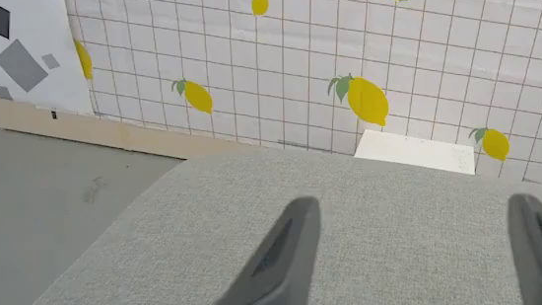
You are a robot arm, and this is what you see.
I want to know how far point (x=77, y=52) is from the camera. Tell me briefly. Somewhere near 102.0 cm.
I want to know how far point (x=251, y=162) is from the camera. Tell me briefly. Somewhere near 42.4 cm.
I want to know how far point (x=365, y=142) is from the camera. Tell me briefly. Somewhere near 86.1 cm.
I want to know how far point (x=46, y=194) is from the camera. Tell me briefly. Somewhere near 99.0 cm.
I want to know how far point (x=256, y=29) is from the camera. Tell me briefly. Somewhere near 88.0 cm.
